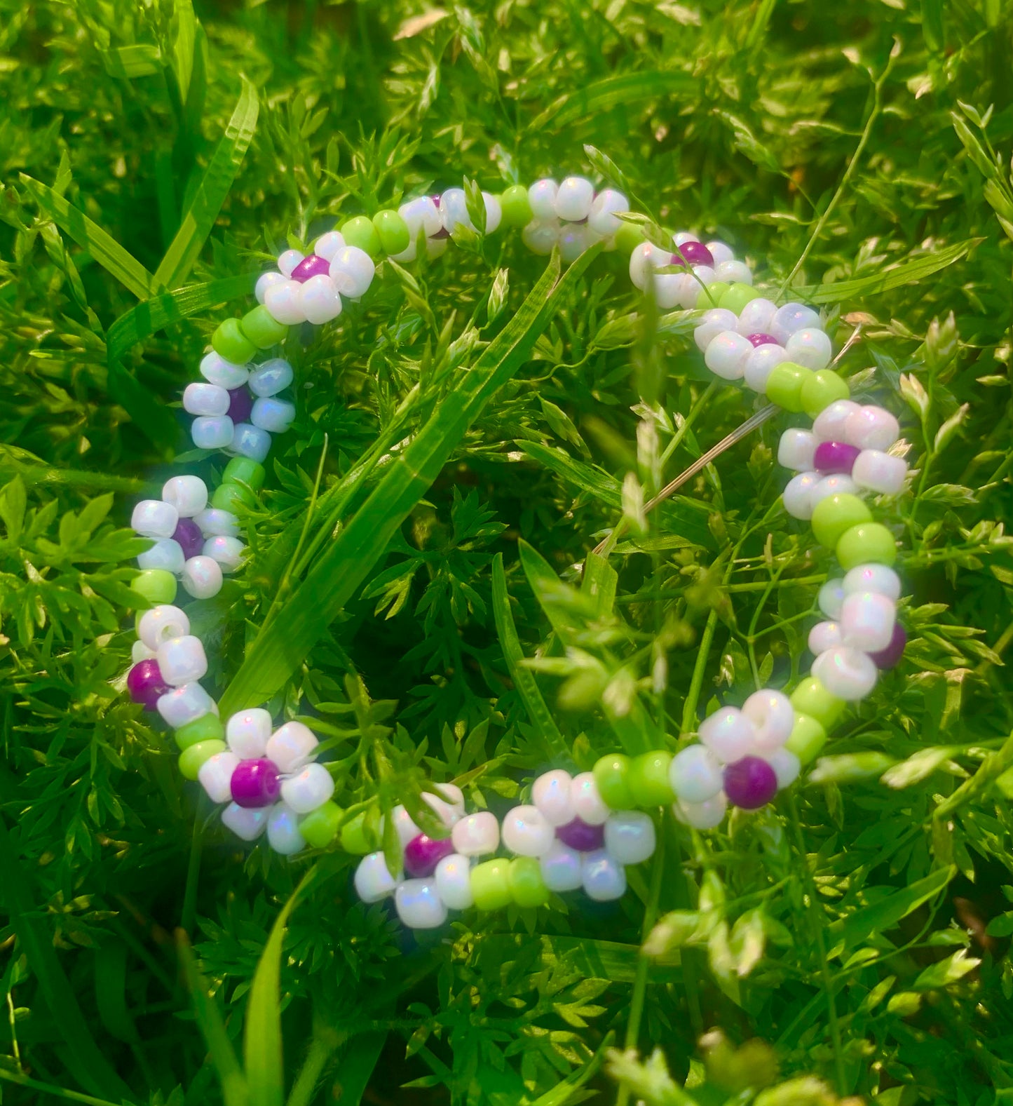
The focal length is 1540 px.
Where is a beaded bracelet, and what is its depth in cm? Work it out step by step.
Position in the image: (563, 802)
Edge pixels: (148, 708), (894, 431)
Size in pixels = √((894 - 148)² + (708 - 431)²) = 796 px
Real size ≈ 5.7 cm
Distance from the camera = focal length · real size / size in pixels = 1540 · 5.7 / 796 = 11.0 cm
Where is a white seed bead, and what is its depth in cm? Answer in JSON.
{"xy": [845, 672], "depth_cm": 10.3}
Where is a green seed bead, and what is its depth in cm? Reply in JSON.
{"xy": [837, 517], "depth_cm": 10.7}
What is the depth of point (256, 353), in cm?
12.4
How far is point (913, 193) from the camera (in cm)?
13.2
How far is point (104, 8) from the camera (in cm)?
12.7
